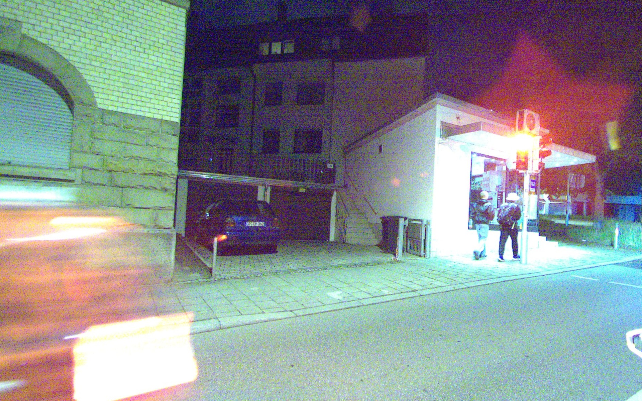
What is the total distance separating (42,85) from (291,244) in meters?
7.14

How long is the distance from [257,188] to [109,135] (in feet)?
25.3

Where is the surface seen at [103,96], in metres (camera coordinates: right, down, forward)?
(-3.48, -1.63, 5.20)

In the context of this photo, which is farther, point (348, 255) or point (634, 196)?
point (634, 196)

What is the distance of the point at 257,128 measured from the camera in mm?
19245

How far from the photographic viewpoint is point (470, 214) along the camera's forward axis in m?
9.04

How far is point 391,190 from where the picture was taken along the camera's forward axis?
445 inches

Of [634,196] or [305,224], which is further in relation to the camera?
[634,196]

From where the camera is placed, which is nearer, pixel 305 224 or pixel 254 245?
pixel 254 245

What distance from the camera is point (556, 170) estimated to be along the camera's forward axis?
35.0 meters

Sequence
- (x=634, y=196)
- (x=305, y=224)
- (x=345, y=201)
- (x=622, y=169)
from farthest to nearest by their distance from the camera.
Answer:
(x=634, y=196)
(x=622, y=169)
(x=345, y=201)
(x=305, y=224)

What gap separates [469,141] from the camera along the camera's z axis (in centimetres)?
968

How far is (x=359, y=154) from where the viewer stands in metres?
14.6

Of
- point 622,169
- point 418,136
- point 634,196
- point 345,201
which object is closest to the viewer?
point 418,136

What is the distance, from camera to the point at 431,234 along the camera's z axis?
8955 mm

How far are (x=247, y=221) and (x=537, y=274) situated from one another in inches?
265

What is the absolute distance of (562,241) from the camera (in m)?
13.2

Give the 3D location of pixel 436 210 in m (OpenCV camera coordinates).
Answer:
(3.11, 0.20, 9.07)

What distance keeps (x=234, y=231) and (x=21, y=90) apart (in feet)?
14.6

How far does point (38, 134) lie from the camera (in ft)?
16.1

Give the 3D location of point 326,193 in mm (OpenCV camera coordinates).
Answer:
(127, -364, 13777)

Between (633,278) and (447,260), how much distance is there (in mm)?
3688

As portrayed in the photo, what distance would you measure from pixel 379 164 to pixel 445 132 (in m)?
3.70
